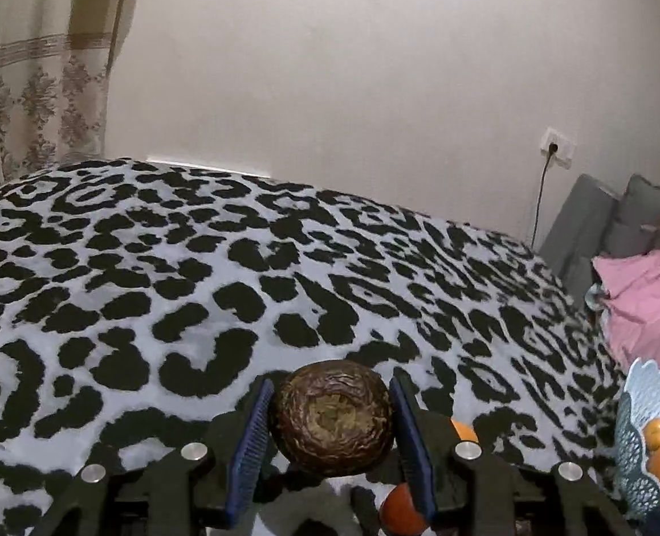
How far back is the surface at 256,157 relative to the surface at 156,197, as seen by the camera (cm)? A rough figure will do. Spell it out.
=> seventy-three centimetres
The surface at 347,250 farther than the surface at 415,336 by (cm)? A rough figure will do. Spell it out.
=> seven centimetres
Checking: how far is the surface at 43,256 from my camera right now (cm)? A rough figure will do. Spell it out.
=> twenty-one centimetres
For this image, determine the depth of the surface at 183,171. Report lengths in cm. A rough figure will do. Spell it out.
=> thirty-six centimetres
Say the depth of the surface at 190,302. Report lengths in cm. A rough figure will do. Spell it out.
=> twenty-two centimetres
The surface at 415,336 and the surface at 347,250: distance (cm)? A rough figure will do. Spell it out.
=> eleven centimetres
